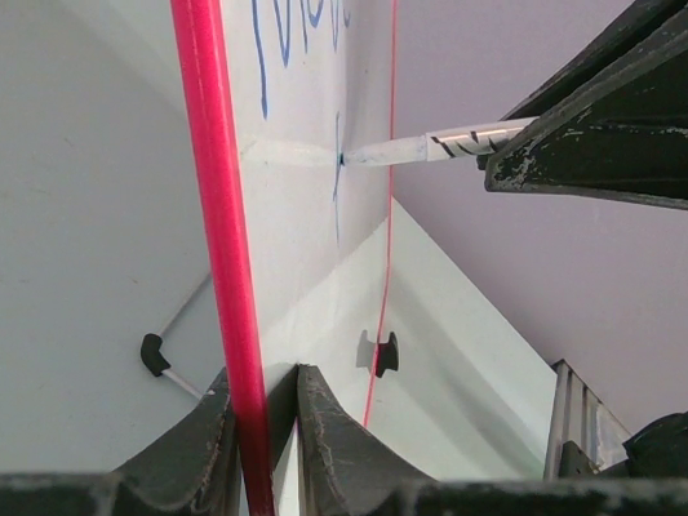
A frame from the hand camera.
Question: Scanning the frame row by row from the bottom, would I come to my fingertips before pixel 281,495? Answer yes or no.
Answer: No.

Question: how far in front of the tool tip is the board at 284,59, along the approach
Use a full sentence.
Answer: For the fingertips to be even with the board at 284,59, the arm must advance 2.9 cm.

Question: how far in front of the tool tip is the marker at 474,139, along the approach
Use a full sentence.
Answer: For the fingertips to be even with the marker at 474,139, the arm must advance 8.4 cm.

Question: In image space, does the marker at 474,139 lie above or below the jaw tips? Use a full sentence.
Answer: In the picture, the marker at 474,139 is above the jaw tips.

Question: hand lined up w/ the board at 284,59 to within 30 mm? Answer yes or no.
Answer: no

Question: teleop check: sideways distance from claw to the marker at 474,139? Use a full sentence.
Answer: I need to move sideways to line up with the marker at 474,139, and the move is 6.8 cm to the right.

